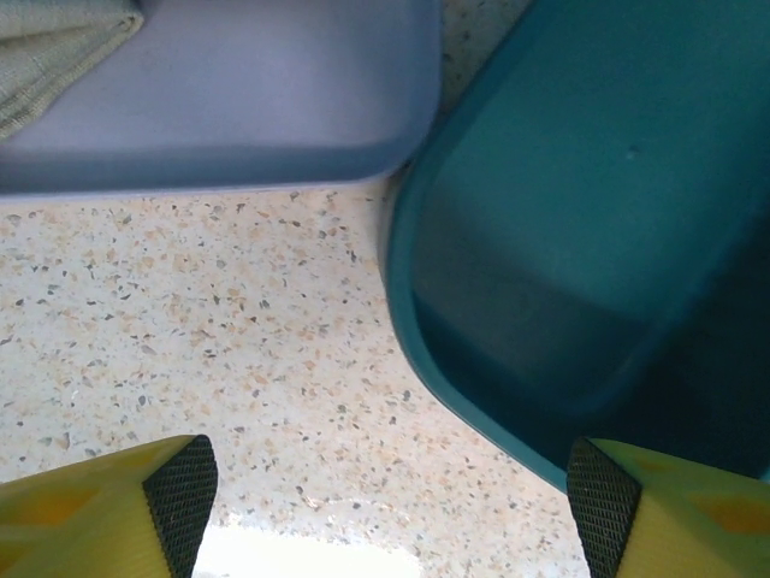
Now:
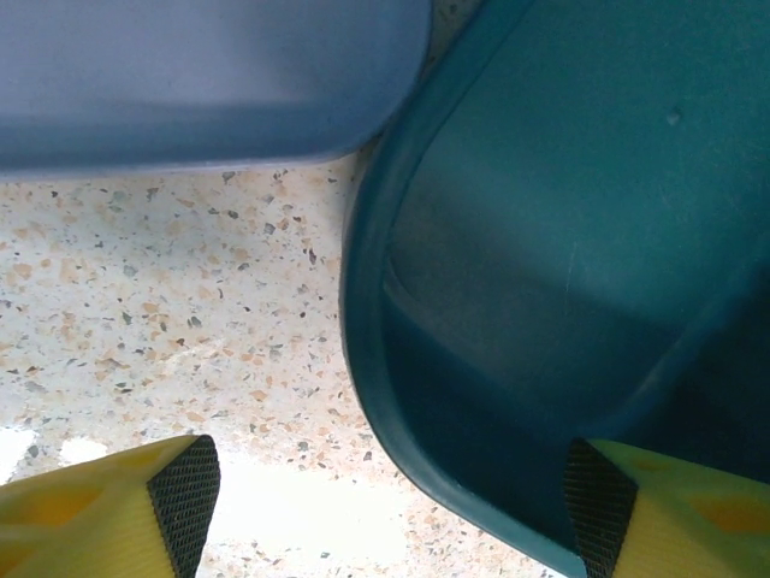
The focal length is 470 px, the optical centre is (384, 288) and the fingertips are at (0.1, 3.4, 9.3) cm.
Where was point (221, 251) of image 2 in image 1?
[287, 250]
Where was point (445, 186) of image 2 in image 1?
[454, 203]
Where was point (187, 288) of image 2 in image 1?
[260, 278]
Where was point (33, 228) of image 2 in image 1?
[157, 231]
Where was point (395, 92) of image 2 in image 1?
[416, 135]
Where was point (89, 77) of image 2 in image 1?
[205, 125]
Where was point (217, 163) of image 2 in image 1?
[289, 185]
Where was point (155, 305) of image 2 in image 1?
[237, 290]
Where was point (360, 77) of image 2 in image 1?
[390, 125]
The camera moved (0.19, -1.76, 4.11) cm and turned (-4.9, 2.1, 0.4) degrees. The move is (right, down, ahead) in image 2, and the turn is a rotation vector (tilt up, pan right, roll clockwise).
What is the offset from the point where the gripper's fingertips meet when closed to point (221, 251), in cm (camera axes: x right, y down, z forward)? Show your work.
In image 1: (287, 250)
Lens distortion: small
Corrected for the turn = (287, 250) rotated by (4.9, -2.1, -0.4) degrees = (267, 209)
Disparity in x = 267 - 221 = 46 px
Pixels from centre = 267 - 384 = -117 px
Depth = (focal length * move right - pixels from centre * move ahead) / disparity = (470 * 0.19 - (-117) * 4.11) / 46 = (89.3 - (-480.87)) / 46 = 570.17 / 46 = 12.4 cm
Right of the camera = (x - centre x) * depth / focal length = (221 - 384) * 12.4 / 470 = -4.3 cm
Down from the camera = (y - centre y) * depth / focal length = (251 - 288) * 12.4 / 470 = -1.0 cm
Offset = (right, down, depth) - fingertips = (-4.3, -1.0, 12.4) - (0.1, 3.4, 9.3) = (-4.4, -4.4, 3.1) cm
Between the fingers? no
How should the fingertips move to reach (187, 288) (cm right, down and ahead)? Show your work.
In image 1: (260, 278)
Lens distortion: small
Corrected for the turn = (260, 278) rotated by (4.9, -2.1, -0.4) degrees = (240, 238)
Disparity in x = 240 - 187 = 53 px
Pixels from centre = 240 - 384 = -144 px
Depth = (focal length * move right - pixels from centre * move ahead) / disparity = (470 * 0.19 - (-144) * 4.11) / 53 = (89.3 - (-591.84)) / 53 = 681.14 / 53 = 12.9 cm
Right of the camera = (x - centre x) * depth / focal length = (187 - 384) * 12.9 / 470 = -5.4 cm
Down from the camera = (y - centre y) * depth / focal length = (288 - 288) * 12.9 / 470 = 0.0 cm
Offset = (right, down, depth) - fingertips = (-5.4, 0.0, 12.9) - (0.1, 3.4, 9.3) = (-5.5, -3.4, 3.6) cm
Between the fingers? no
